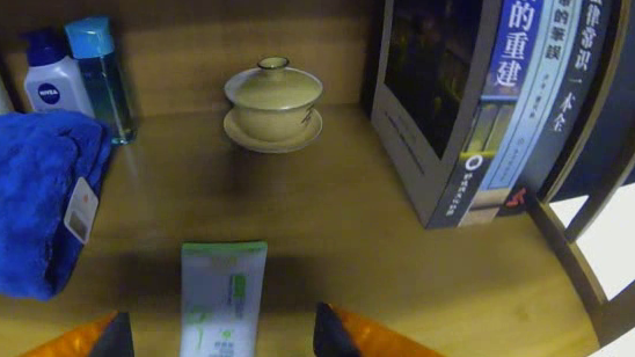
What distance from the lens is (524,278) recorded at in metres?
0.260

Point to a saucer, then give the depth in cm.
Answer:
(279,147), 34.3 cm

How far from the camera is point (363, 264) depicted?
26.6cm

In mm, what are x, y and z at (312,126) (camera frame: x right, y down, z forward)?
(-4, -57, 366)

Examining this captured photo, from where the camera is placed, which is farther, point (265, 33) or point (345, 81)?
point (345, 81)

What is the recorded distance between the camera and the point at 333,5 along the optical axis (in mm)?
360

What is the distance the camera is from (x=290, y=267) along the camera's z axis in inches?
10.21

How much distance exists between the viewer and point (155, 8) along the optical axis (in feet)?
1.045

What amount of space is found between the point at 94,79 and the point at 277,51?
0.193m

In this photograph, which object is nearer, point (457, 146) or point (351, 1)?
point (457, 146)

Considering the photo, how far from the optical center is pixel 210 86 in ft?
1.307

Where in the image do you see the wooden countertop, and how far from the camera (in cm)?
(363, 248), 27.9 cm

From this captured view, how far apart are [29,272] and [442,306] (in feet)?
0.897

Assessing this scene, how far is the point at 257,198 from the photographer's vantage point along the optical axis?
31.2 cm

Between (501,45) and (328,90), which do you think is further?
(328,90)

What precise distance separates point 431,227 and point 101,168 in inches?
11.21

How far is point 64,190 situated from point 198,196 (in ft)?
0.371

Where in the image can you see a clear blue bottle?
[103,80]

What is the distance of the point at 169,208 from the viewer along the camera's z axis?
0.293 m

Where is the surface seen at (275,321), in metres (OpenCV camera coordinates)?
(-0.022, 0.103, 0.223)

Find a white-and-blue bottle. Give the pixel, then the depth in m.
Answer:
[53,80], 0.283 m
